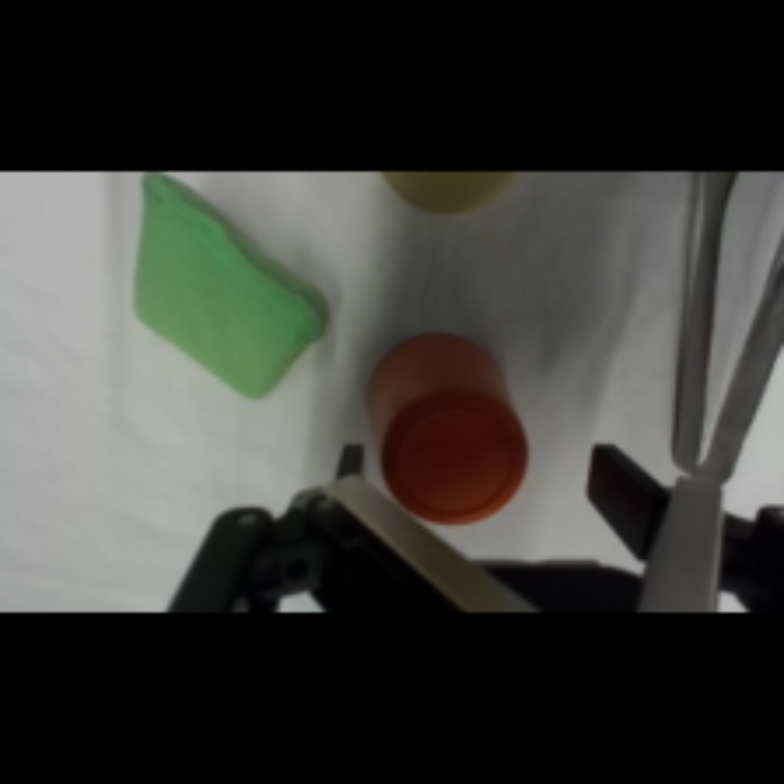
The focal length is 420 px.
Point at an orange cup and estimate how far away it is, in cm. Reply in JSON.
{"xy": [449, 435], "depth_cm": 16.7}
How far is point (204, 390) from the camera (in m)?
0.241
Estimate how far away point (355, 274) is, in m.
0.225
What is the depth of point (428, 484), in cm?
17.3
